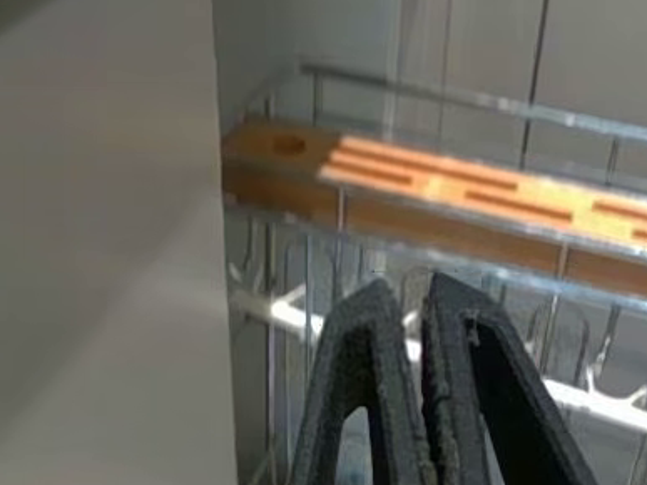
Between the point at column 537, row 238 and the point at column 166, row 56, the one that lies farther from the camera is the point at column 537, row 238.
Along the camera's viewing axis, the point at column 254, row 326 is 66.6 centimeters out.
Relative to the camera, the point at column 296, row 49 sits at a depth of 74.7 centimeters.
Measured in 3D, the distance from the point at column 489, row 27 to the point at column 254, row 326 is 27.6 centimeters.
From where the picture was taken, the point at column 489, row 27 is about 77.3 centimeters away.
